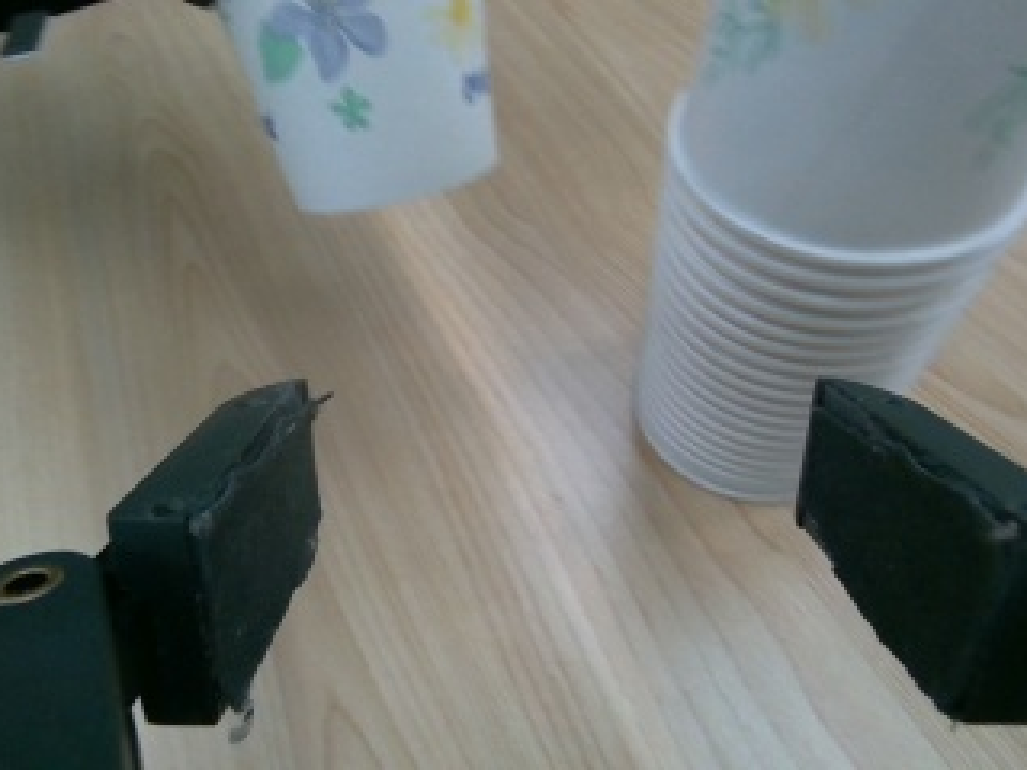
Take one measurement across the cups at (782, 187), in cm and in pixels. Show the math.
Physical size ≈ 6.9 cm
Opposite edges: (669, 138), (987, 276)
Size in pixels = √((987 − 669)² + (276 − 138)²) = 347 px
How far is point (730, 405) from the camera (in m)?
0.173
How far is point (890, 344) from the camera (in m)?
0.147
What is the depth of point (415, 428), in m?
0.231
